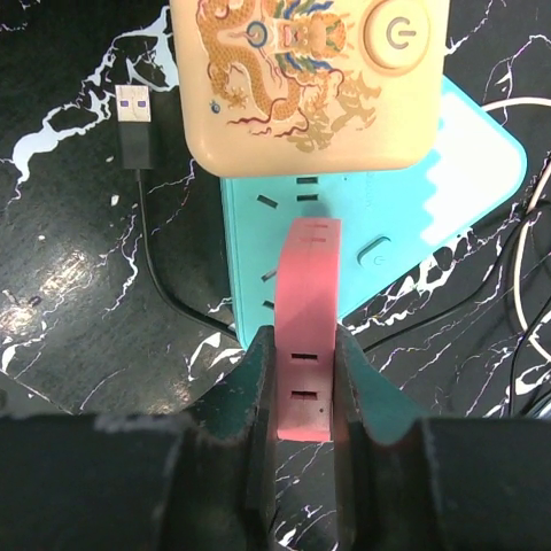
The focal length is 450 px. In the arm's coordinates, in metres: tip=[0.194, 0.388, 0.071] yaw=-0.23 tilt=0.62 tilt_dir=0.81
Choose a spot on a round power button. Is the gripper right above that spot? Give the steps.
Round power button: at (397, 25)
Where the gripper would land: (260, 278)
Offset right in the picture ≈ 0.010 m
Offset up in the picture ≈ 0.088 m
Picture right, in the arm's axes = (cos(yaw), sin(yaw)) = (cos(-0.23), sin(-0.23)) = (0.974, -0.228)
Picture up, in the arm's axes = (-sin(yaw), cos(yaw)) = (0.228, 0.974)
Move = offset right · picture right + offset up · picture up = 0.010 · (0.974, -0.228) + 0.088 · (0.228, 0.974) = (0.030, 0.083) m
Target = tip + move = (0.194, 0.388) + (0.030, 0.083) = (0.224, 0.471) m
Length of the move = √(0.030² + 0.083²) = 0.088 m
Lined up (within 0.02 m)? 0.088 ≥ 0.02, so no
